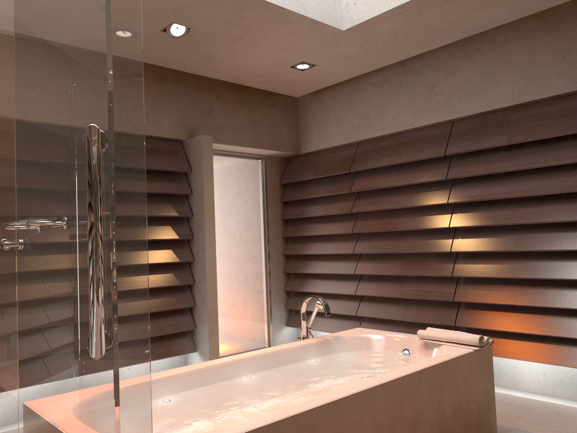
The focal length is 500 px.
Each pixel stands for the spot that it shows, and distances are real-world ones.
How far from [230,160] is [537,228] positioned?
2831 mm

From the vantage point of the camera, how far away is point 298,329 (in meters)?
5.39

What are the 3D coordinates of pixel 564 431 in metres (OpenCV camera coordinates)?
(1.49, 1.16, 2.70)

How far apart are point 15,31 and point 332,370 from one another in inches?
83.0

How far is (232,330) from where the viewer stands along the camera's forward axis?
192 inches

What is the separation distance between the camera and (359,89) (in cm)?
465

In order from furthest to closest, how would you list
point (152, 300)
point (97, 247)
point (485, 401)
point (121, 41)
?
1. point (152, 300)
2. point (485, 401)
3. point (121, 41)
4. point (97, 247)

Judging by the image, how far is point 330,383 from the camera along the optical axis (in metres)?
2.32

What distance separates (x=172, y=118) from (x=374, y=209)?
6.29ft

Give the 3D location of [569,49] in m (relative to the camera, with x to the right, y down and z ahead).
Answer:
(1.87, -1.11, 3.32)

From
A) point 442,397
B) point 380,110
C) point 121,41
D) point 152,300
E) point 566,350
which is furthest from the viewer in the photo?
point 380,110

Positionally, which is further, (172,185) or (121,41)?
(172,185)

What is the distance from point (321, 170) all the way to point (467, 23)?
1999 millimetres

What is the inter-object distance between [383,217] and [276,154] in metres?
1.41

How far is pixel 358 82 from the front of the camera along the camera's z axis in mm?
4661

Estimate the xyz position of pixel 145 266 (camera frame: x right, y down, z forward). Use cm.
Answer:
(-27, 9, 94)

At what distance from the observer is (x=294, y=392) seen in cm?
219

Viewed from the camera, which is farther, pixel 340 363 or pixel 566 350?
pixel 566 350

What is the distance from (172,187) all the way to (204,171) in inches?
11.7

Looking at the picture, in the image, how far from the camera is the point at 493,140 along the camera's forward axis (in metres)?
3.65

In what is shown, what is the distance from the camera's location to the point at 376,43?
3.64 metres

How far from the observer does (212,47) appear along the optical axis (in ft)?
11.8
